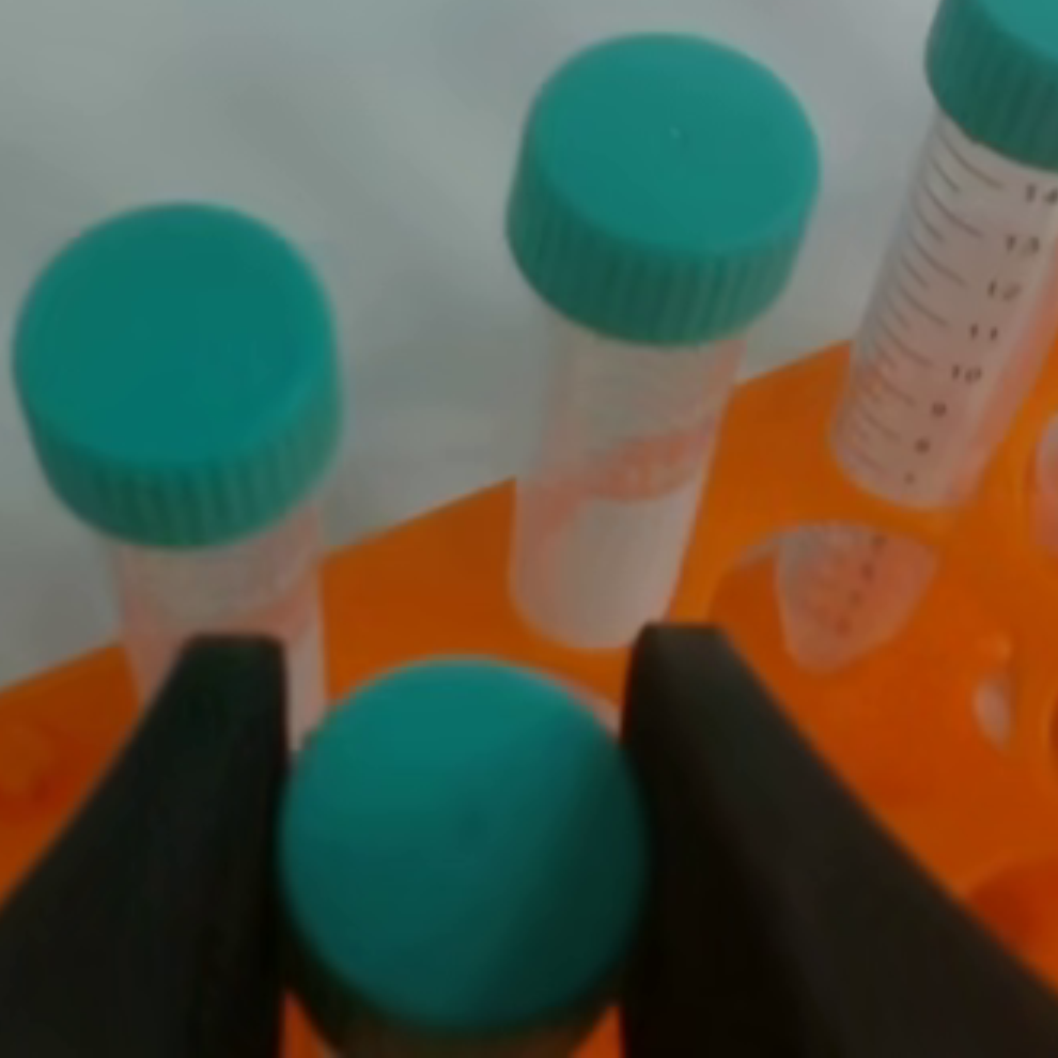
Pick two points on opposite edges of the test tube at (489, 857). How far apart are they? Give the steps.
Real size: about 1.9 cm
Edges: (280, 857), (646, 857)
Size in pixels = 646 - 280 = 366 px
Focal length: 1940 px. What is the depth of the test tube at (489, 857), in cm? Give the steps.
Depth = focal length * real size / size in pixels = 1940 * 1.9 / 366 = 10.1 cm
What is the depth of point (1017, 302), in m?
0.184
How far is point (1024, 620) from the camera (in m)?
0.216
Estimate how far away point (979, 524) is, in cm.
22.0
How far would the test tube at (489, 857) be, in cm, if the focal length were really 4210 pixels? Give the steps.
Depth = focal length * real size / size in pixels = 4210 * 1.9 / 366 = 21.9 cm
